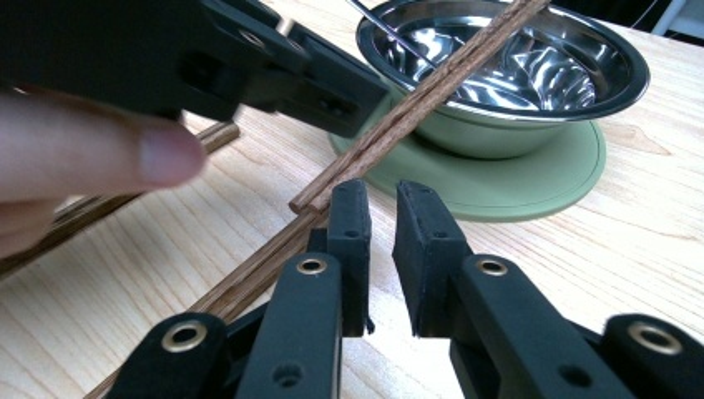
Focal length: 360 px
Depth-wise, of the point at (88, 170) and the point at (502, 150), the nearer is the point at (88, 170).
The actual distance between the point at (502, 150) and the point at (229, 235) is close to 13.4 centimetres.
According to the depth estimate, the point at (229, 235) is 16.1 centimetres from the camera.
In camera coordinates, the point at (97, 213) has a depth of 16.4 centimetres.
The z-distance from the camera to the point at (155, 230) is 16.2 centimetres.
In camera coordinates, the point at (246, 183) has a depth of 18.2 centimetres.
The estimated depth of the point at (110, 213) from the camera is 16.8 centimetres.
